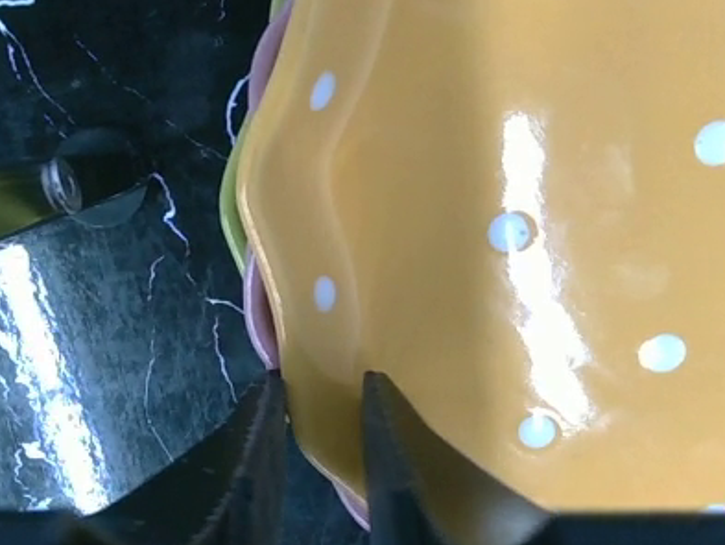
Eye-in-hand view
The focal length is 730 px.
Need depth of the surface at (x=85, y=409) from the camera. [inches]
Roughly 7.3 in.
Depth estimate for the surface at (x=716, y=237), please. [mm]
Roughly 140 mm.
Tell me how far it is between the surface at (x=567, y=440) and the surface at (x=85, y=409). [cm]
Roughly 12.1 cm.
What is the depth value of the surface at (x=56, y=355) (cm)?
Roughly 18.3 cm.
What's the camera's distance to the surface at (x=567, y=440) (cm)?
Roughly 15.2 cm.
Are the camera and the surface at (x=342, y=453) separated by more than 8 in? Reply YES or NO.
NO.
